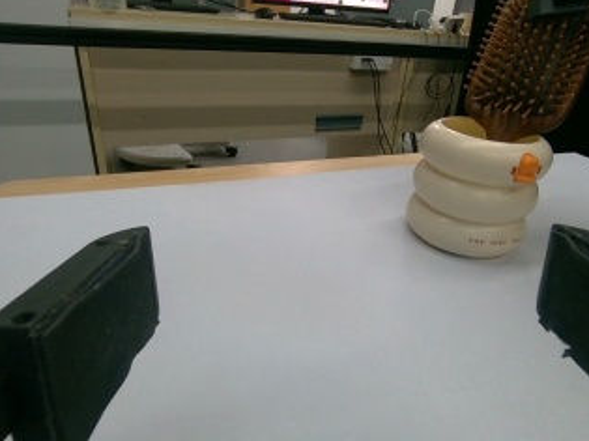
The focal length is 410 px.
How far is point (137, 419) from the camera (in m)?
0.189
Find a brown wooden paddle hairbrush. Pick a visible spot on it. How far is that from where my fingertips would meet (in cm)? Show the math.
Where the fingertips would meet: at (338, 243), depth: about 11.4 cm
Brown wooden paddle hairbrush: at (526, 75), depth: about 32.1 cm
Ahead = object depth - fingertip depth = 32.1 - 11.4 = 20.7 cm
Right of the fingertips: about 16.7 cm
Down from the fingertips: about -12.0 cm
Straight-line distance = sqrt(ahead^2 + right^2 + down^2) = sqrt(20.7^2 + 16.7^2 + (-12.0)^2) = 29.2 cm
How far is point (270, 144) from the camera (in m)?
2.256
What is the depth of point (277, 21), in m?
1.350
